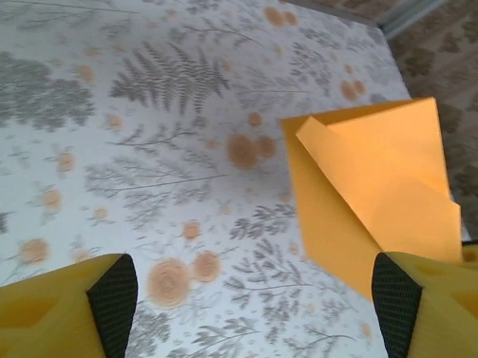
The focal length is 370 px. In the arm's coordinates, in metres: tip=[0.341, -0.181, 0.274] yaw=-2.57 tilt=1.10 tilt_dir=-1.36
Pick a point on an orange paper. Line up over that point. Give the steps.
Orange paper: pixel (368, 164)
Where the gripper would land: (57, 325)
Gap right in the image ≈ 0.108 m
Gap up in the image ≈ 0.074 m
Image right, in the arm's axes = (cos(yaw), sin(yaw)) = (cos(-2.57), sin(-2.57)) = (-0.841, -0.541)
Image up, in the arm's axes = (-sin(yaw), cos(yaw)) = (0.541, -0.841)
Move = gap right × image right + gap up × image up = 0.108 × (-0.841, -0.541) + 0.074 × (0.541, -0.841) = (-0.051, -0.121) m
Target = tip + move = (0.341, -0.181) + (-0.051, -0.121) = (0.290, -0.302) m
Length of the move = √((-0.051)² + (-0.121)²) = 0.131 m
Lined up already (within 0.02 m)? 0.131 ≥ 0.02, so no
